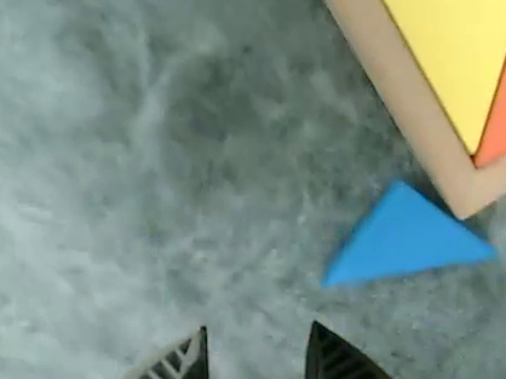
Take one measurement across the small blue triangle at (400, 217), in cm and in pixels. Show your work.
Actual span ≈ 2.4 cm
Opposite edges: (394, 182), (410, 273)
Span in the image = √((410 − 394)² + (273 − 182)²) = 92 px
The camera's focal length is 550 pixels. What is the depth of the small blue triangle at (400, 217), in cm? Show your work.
Distance = focal length × actual span ÷ span in the image = 550 × 2.4 ÷ 92 = 14.3 cm
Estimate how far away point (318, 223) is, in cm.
15.1
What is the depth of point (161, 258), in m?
0.161
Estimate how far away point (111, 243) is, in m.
0.160
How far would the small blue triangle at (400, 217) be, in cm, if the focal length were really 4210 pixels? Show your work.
Distance = focal length × actual span ÷ span in the image = 4210 × 2.4 ÷ 92 = 109.8 cm
